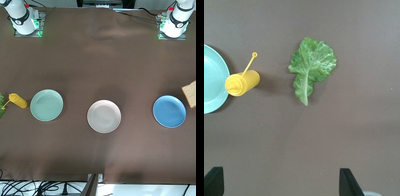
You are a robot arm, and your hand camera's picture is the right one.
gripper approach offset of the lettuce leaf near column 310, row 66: 37.1 centimetres
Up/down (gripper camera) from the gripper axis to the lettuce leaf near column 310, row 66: up
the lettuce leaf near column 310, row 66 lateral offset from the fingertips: right 5.2 centimetres
